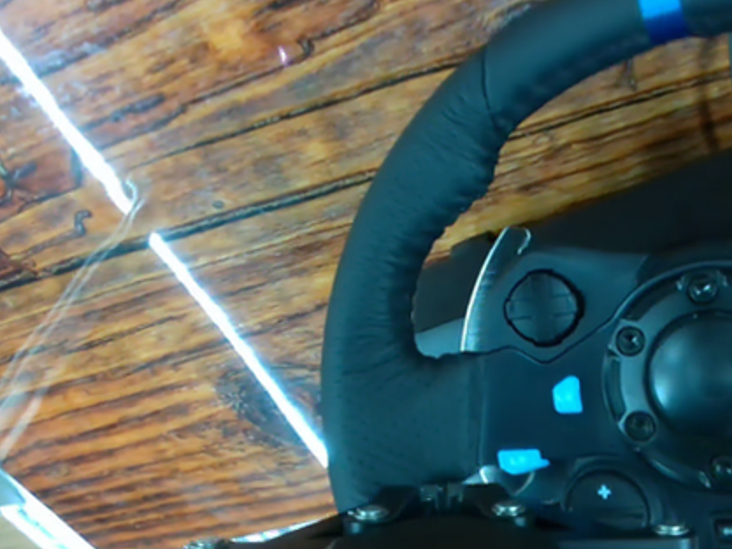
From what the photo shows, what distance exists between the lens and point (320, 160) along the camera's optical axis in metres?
0.40

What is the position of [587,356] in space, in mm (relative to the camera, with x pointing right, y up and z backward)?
(68, -25, -238)

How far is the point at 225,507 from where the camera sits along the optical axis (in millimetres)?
604

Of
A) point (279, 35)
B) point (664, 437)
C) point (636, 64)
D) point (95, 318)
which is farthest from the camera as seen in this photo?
point (95, 318)

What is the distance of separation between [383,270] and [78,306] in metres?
0.28

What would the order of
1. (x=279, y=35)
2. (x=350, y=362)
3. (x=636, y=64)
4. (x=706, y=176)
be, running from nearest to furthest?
(x=350, y=362) → (x=706, y=176) → (x=636, y=64) → (x=279, y=35)

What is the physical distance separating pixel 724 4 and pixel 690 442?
12.9 centimetres

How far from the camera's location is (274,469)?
22.25 inches

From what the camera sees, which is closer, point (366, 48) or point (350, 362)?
point (350, 362)

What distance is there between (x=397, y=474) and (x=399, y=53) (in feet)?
0.63

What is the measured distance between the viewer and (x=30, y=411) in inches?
22.50

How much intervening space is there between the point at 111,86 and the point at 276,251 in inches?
4.53

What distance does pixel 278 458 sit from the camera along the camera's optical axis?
1.829 feet

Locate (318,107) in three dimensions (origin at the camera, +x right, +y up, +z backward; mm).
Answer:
(-22, 80, -386)

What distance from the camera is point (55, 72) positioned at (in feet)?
1.32

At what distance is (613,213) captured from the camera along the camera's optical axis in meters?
0.33

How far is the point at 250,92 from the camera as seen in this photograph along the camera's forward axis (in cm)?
38.8

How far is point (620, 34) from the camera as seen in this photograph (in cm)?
24.3

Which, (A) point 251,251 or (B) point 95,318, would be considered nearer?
(A) point 251,251

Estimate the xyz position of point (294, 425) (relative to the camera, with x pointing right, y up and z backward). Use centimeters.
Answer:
(-4.8, -10.0, -53.2)

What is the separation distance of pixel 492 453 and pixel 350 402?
5.4cm

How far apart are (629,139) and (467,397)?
0.17 meters

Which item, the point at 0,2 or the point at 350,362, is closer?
the point at 350,362
